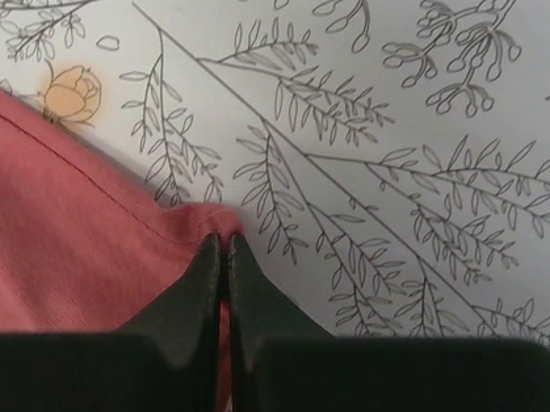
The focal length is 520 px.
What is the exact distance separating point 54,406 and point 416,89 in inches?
4.89

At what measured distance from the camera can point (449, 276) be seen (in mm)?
148

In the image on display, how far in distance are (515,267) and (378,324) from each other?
0.131ft

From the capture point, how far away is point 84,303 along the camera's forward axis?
0.531 ft

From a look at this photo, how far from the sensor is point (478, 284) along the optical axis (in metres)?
0.147

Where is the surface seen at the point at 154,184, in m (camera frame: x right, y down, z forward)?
(-0.036, -0.007, 0.152)

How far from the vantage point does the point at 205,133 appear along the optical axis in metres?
0.146

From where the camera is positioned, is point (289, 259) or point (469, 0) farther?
point (289, 259)

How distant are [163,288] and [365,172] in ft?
0.229

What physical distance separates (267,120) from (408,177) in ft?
0.136

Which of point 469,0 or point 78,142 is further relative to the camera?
point 78,142

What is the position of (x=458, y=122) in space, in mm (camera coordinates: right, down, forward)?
(47, -22, 137)

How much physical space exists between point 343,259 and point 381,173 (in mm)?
27

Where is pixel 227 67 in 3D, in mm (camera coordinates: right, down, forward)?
(-13, -38, 141)

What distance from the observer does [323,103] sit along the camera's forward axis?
140mm

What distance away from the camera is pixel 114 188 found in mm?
152

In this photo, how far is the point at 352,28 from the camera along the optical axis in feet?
0.440

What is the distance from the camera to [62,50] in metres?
0.145

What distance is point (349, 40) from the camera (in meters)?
0.135

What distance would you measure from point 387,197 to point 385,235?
11mm
